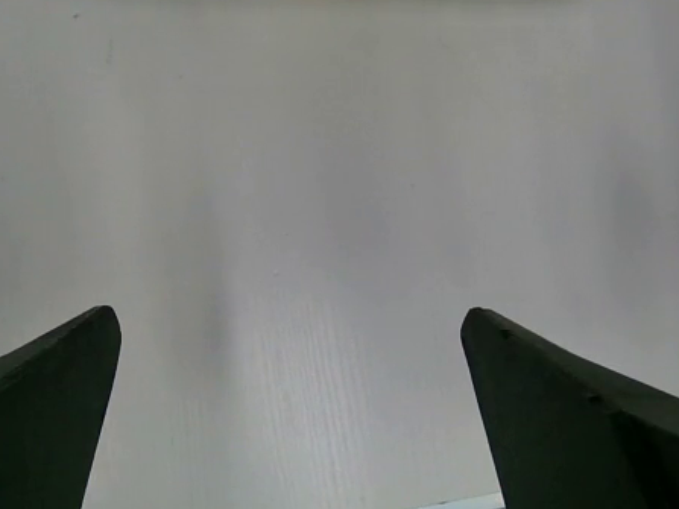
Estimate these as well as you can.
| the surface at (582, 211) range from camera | 44.5 cm |
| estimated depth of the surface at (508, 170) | 43.3 cm |
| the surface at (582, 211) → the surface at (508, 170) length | 6.5 cm |
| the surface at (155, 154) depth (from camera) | 37.1 cm |
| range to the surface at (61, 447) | 11.0 cm |
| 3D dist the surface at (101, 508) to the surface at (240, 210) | 19.9 cm |
